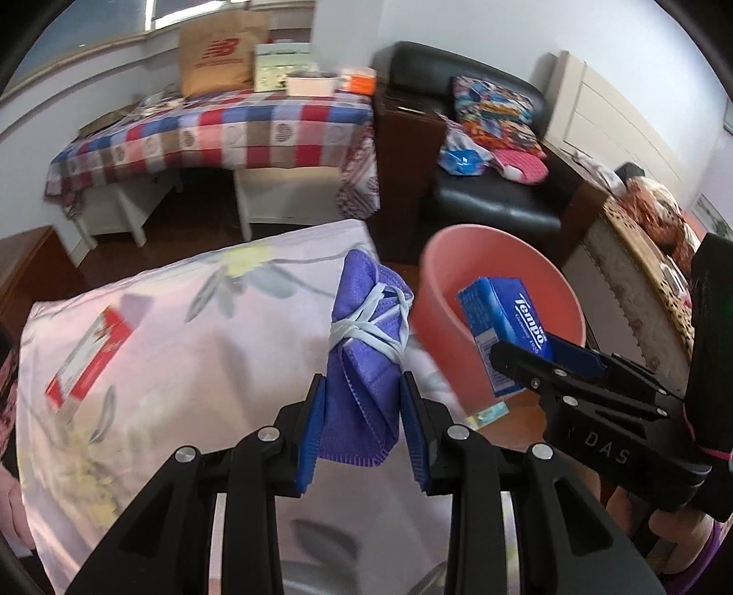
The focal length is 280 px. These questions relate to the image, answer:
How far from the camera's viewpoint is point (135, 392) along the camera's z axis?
0.192 m

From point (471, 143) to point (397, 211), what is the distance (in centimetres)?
41.8

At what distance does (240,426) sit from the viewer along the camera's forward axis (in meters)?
0.199

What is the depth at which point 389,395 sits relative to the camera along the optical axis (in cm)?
11.2

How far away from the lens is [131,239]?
3.027 feet

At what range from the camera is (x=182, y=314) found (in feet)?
0.806

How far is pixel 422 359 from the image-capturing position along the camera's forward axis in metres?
0.254

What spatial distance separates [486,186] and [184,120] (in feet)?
3.171

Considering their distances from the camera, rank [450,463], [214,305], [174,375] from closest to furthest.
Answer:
[450,463] → [174,375] → [214,305]

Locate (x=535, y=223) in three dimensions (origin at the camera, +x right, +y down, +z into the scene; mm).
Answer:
(598, -307, 821)

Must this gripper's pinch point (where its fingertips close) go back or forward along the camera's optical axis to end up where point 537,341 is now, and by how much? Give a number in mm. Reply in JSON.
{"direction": "forward", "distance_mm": 29}

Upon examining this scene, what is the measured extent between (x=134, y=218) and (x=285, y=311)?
1107 millimetres

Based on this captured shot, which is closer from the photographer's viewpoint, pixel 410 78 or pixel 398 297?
pixel 398 297

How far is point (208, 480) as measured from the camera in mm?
60

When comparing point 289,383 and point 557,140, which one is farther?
point 557,140

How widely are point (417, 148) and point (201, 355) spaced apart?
71.4 centimetres

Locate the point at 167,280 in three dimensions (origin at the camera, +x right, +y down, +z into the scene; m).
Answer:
(-0.213, -0.033, 0.251)

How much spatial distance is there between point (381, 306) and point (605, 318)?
1.153 meters

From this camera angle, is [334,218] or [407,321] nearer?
[407,321]

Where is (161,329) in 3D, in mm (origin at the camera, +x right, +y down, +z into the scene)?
(-206, 19, 232)

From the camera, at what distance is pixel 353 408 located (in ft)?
0.353

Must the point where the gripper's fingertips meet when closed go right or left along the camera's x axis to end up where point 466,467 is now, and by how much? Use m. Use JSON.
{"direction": "right", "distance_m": 0.026}

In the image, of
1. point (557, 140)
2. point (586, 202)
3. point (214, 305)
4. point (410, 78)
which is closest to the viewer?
point (214, 305)

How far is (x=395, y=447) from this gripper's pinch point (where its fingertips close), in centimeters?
10.9

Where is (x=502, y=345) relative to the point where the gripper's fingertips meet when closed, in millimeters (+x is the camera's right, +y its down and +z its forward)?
(79, -15, 17)

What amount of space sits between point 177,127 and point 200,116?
0.082m

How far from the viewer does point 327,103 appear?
0.646m
